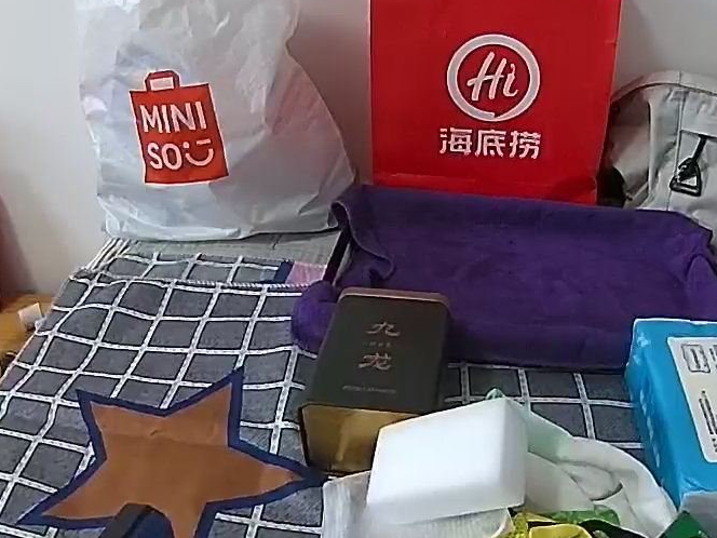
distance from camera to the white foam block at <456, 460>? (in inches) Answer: About 12.8 in.
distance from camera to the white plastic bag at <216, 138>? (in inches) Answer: About 20.8 in.
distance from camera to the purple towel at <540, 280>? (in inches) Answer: About 23.3 in.
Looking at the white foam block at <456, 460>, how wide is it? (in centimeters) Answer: I'd put it at 5.5 cm.
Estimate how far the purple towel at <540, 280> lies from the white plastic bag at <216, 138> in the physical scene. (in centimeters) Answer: Somewhere around 31.2 cm.
